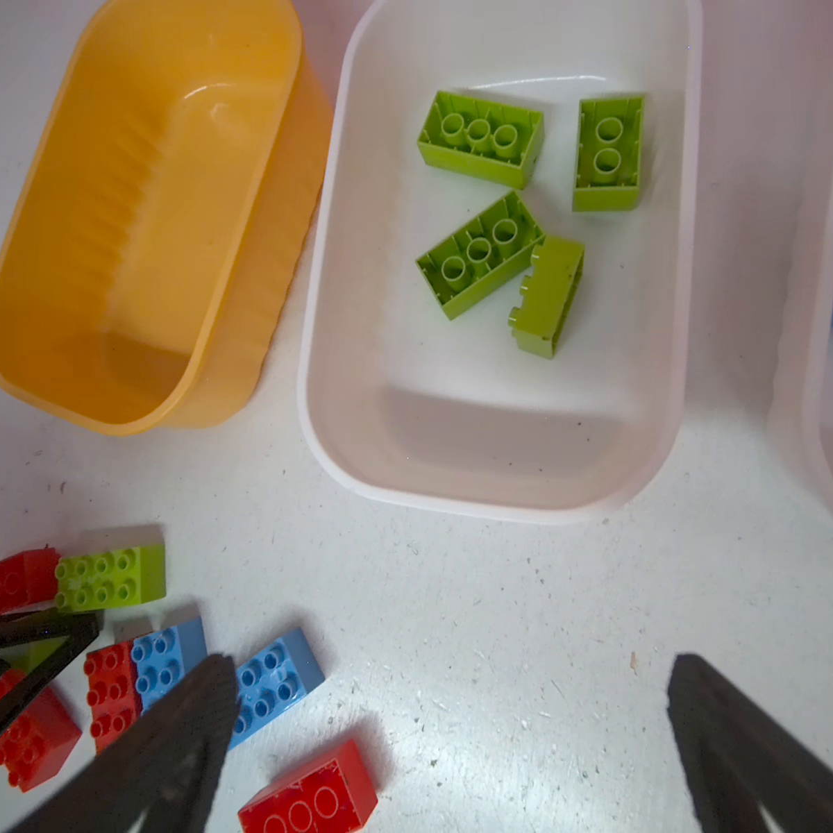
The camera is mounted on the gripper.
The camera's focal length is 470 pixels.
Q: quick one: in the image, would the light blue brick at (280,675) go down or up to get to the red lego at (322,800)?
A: Down.
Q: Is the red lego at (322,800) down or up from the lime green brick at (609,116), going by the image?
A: Down.
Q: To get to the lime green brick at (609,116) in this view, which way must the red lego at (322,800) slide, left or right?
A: Right.
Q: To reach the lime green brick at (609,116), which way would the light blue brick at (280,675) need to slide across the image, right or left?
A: Right.
